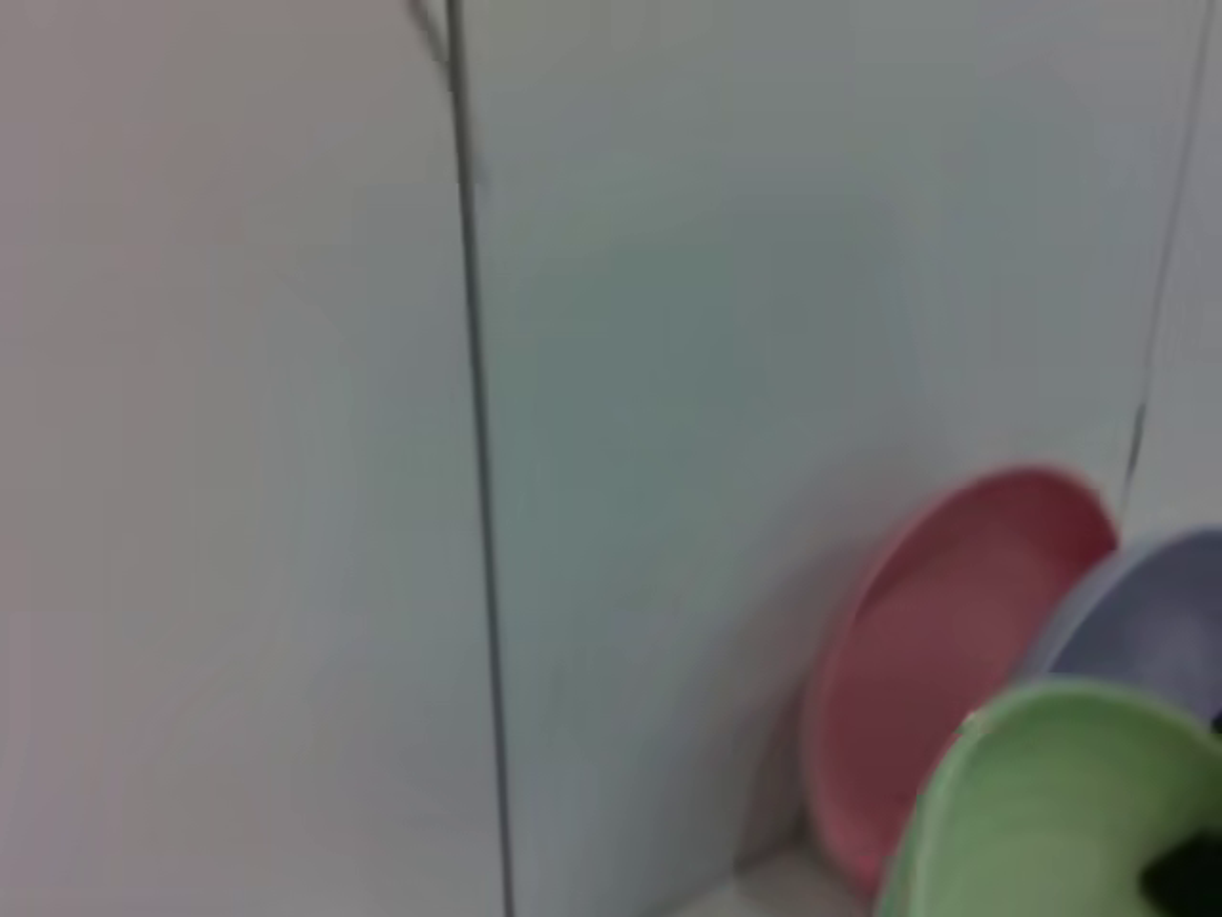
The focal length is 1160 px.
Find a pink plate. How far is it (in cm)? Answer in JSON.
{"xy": [955, 650], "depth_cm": 52.3}
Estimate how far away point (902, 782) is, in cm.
51.0
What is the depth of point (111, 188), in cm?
29.6
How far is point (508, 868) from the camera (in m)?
0.461
